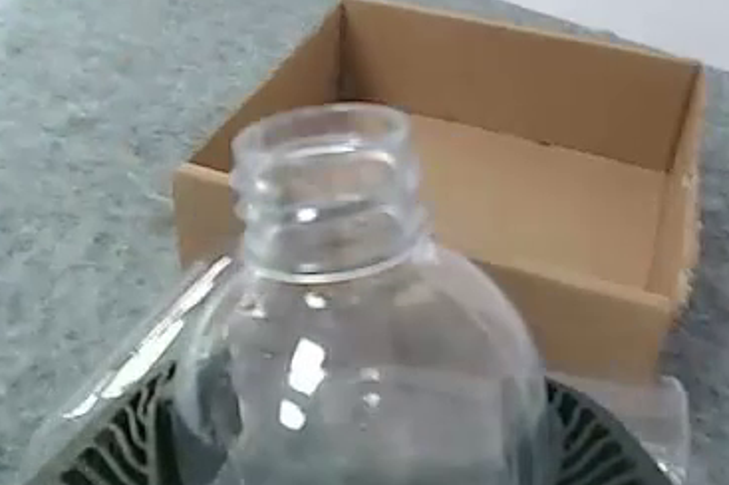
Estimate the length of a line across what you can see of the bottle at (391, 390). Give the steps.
Real size ≈ 4.7 cm
Edges: (175, 390), (545, 390)
Apparent size = 545 − 175 = 370 px
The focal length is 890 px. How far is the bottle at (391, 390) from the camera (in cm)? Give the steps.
Depth = focal length × real size / apparent size = 890 × 4.7 / 370 = 11.3 cm
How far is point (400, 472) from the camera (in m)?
0.103
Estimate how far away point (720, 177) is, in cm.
37.6
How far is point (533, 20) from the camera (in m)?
0.556
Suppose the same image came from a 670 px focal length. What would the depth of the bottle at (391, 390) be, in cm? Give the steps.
Depth = focal length × real size / apparent size = 670 × 4.7 / 370 = 8.5 cm
